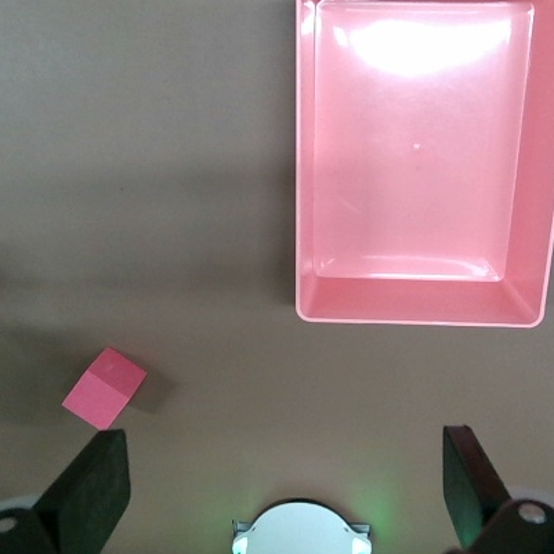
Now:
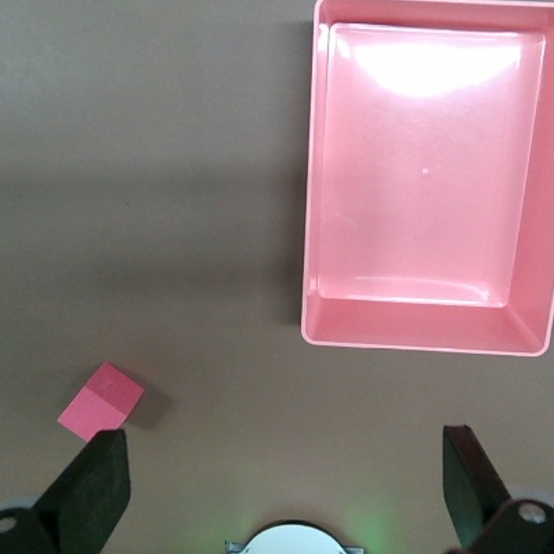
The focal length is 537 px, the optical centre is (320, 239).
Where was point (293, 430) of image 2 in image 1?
[295, 409]
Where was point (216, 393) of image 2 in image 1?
[217, 374]
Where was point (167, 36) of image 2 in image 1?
[155, 20]
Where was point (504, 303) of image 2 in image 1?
[500, 277]
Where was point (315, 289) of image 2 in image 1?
[310, 268]
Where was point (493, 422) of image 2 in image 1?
[494, 396]
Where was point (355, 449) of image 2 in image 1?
[357, 427]
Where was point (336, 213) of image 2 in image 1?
[329, 191]
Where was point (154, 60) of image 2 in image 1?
[142, 44]
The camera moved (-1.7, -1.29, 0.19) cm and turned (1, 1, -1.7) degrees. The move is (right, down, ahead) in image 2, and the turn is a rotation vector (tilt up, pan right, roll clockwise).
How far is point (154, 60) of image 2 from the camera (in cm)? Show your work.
Same point in image 1: (142, 44)
Lens distortion: small
Corrected for the turn = (142, 44) rotated by (-1, -1, 1.7) degrees = (138, 48)
Disparity in x = 138 - 154 = -16 px
Pixels from centre = 138 - 320 = -182 px
Depth = (focal length * move right - pixels from centre * move ahead) / disparity = (537 * (-1.7) - (-182) * 0.19) / (-16) = (-912.9 - (-34.58)) / (-16) = -878.32 / (-16) = 54.9 cm
